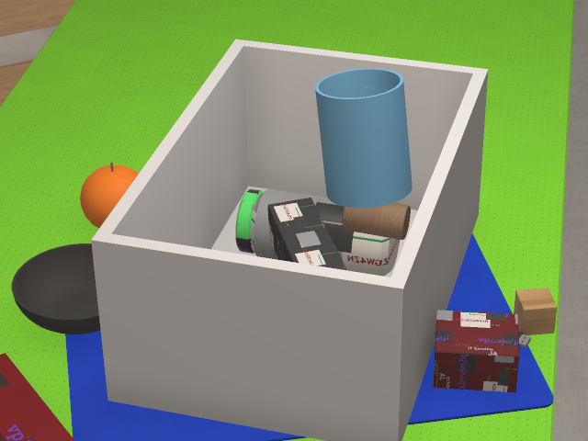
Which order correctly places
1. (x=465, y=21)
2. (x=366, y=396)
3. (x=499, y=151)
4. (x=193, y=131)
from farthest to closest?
(x=465, y=21), (x=499, y=151), (x=193, y=131), (x=366, y=396)

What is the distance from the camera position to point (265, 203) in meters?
1.43

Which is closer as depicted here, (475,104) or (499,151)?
(475,104)

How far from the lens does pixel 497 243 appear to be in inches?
58.95

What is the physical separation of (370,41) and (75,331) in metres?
0.70

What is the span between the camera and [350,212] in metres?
1.38

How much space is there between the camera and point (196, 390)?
4.133ft

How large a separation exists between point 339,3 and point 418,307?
2.749ft

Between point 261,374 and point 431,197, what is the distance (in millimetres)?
207

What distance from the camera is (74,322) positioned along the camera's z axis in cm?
133.3

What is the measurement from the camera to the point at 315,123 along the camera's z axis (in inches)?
59.83

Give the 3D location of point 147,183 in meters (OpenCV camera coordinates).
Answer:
(-0.127, -0.032, 1.276)

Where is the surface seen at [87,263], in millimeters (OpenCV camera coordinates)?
(-200, 42, 1435)

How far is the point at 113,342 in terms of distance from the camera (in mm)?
1257

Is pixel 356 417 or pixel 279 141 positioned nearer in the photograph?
pixel 356 417

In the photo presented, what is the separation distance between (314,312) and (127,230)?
0.18 m

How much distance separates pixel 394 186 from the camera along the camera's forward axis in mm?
1359

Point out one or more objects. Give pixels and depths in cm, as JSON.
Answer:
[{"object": "bowl", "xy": [60, 289], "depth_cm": 142.4}, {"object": "cylinder", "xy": [378, 220], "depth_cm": 137.2}]
